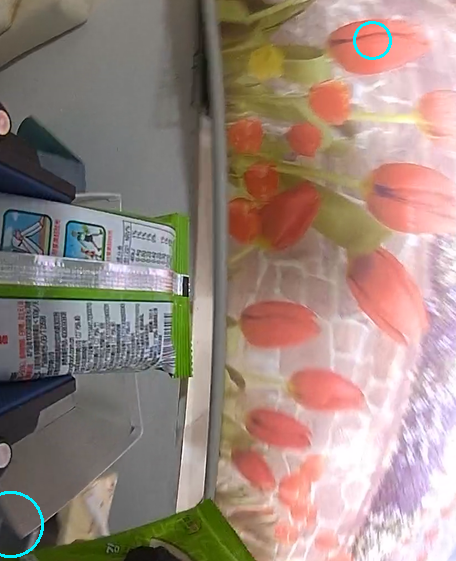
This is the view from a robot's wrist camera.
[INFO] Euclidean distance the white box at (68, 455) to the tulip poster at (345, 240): 39.6 cm.
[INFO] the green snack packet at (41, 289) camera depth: 9.1 cm.
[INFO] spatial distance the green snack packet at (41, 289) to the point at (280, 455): 42.8 cm.
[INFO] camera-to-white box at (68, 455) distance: 31.8 cm.
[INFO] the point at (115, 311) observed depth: 11.4 cm.
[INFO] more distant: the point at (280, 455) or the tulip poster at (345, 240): The point at (280, 455).
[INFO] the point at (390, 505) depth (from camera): 36.3 cm.
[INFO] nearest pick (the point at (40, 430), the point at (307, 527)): The point at (40, 430).
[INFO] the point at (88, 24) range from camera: 50.6 cm.
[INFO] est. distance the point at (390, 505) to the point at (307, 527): 13.3 cm.
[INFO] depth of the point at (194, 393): 49.2 cm.
